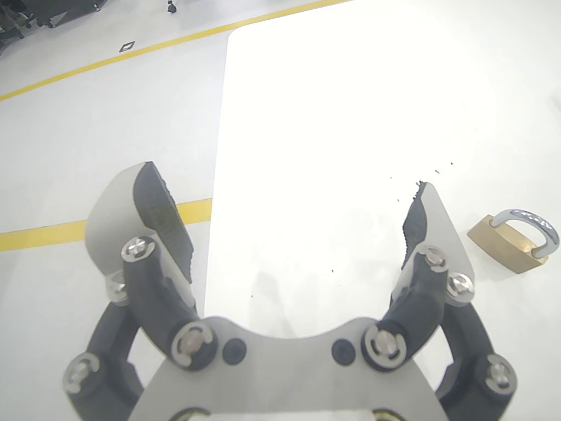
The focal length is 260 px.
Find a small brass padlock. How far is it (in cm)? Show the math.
Pixel: (499, 239)
Opposite edges: (494, 216), (544, 262)
Size in pixels = √((544 - 494)² + (262 - 216)²) = 68 px
Actual size ≈ 4.5 cm
Distance = focal length · actual size / size in pixels = 260 · 4.5 / 68 = 17.2 cm
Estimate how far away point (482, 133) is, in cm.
25.7
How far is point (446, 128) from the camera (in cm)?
26.9
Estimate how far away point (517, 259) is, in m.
0.18
